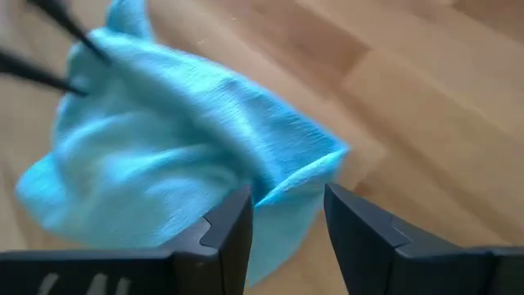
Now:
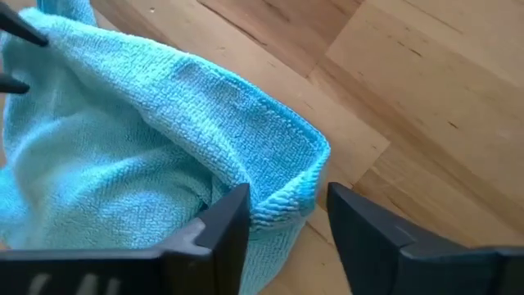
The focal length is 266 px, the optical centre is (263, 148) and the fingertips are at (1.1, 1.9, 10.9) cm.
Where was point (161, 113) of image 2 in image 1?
[212, 114]
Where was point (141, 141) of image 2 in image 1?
[184, 137]
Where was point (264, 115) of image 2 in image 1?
[290, 124]
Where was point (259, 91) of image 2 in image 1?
[288, 106]
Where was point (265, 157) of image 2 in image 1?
[289, 157]
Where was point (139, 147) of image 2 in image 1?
[182, 142]
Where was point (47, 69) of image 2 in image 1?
[105, 77]
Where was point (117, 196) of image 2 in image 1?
[159, 181]
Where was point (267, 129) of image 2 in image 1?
[292, 135]
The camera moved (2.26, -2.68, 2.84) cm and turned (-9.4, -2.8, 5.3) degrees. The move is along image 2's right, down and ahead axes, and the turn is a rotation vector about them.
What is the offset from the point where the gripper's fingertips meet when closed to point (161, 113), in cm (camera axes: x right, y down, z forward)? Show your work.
In image 1: (212, 114)
Lens distortion: small
Without the rotation = (212, 114) rotated by (9.4, 2.8, -5.3) degrees = (219, 73)
Disparity in x = 219 − 161 = 58 px
Pixels from centre = 219 − 263 = -44 px
Depth = (focal length × move right − pixels from centre × move ahead) / disparity = (266 × 2.26 − (-44) × 2.84) / 58 = (601.16 − (-124.96)) / 58 = 726.12 / 58 = 12.5 cm
Right of the camera = (x − centre x) × depth / focal length = (161 − 263) × 12.5 / 266 = -4.8 cm
Down from the camera = (y − centre y) × depth / focal length = (113 − 148) × 12.5 / 266 = -1.6 cm
Offset = (right, down, depth) − fingertips = (-4.8, -1.6, 12.5) − (1.1, 1.9, 10.9) = (-5.9, -3.5, 1.6) cm
Would the fingertips close on that exact spot? no
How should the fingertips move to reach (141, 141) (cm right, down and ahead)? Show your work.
In image 1: (184, 137)
Lens distortion: small
Without the rotation = (184, 137) rotated by (9.4, 2.8, -5.3) degrees = (194, 100)
Disparity in x = 194 − 141 = 53 px
Pixels from centre = 194 − 263 = -69 px
Depth = (focal length × move right − pixels from centre × move ahead) / disparity = (266 × 2.26 − (-69) × 2.84) / 53 = (601.16 − (-195.96)) / 53 = 797.12 / 53 = 15.0 cm
Right of the camera = (x − centre x) × depth / focal length = (141 − 263) × 15.0 / 266 = -6.9 cm
Down from the camera = (y − centre y) × depth / focal length = (141 − 148) × 15.0 / 266 = -0.4 cm
Offset = (right, down, depth) − fingertips = (-6.9, -0.4, 15.0) − (1.1, 1.9, 10.9) = (-8.0, -2.3, 4.1) cm
Would the fingertips close on that exact spot? no
